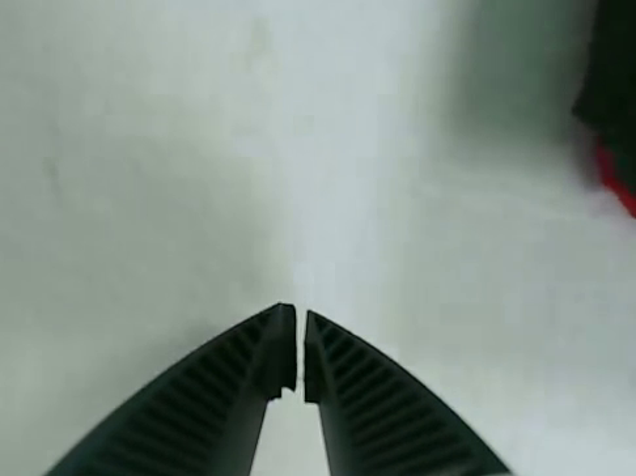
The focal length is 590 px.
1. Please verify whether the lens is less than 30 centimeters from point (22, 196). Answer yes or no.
yes
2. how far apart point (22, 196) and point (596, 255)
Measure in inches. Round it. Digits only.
5
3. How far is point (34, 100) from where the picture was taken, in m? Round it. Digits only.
0.14
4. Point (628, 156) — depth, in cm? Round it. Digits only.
13
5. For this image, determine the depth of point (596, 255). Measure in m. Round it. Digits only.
0.15
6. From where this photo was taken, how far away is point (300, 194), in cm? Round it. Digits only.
14
